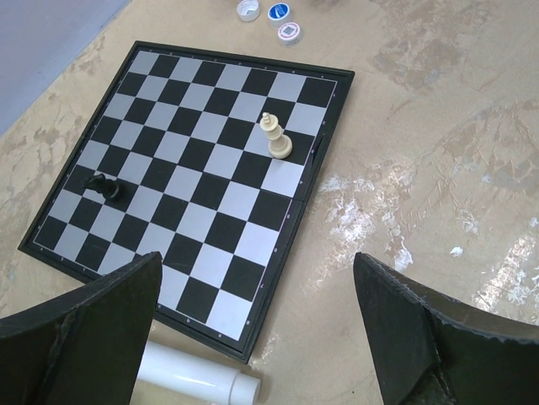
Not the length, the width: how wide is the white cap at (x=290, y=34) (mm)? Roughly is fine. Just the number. 30
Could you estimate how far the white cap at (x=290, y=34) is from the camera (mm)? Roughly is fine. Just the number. 410
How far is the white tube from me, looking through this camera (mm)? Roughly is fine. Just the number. 293
